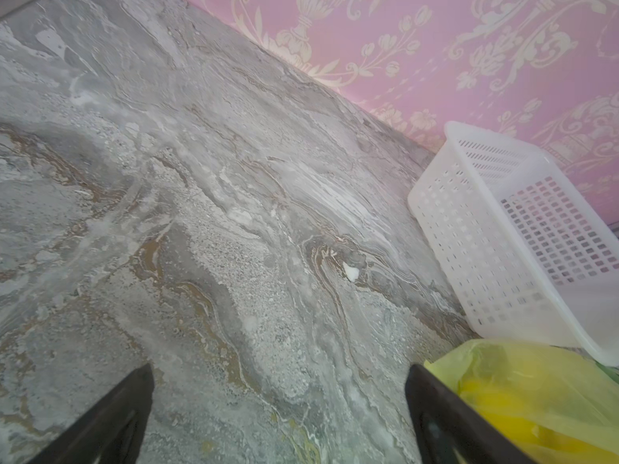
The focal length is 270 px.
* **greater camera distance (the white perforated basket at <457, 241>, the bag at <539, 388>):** The white perforated basket
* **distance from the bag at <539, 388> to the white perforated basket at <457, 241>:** 15.2 centimeters
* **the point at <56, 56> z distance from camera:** 21.7 centimeters
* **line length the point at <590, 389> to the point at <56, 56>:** 51.6 centimeters
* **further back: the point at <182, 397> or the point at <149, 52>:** The point at <149, 52>
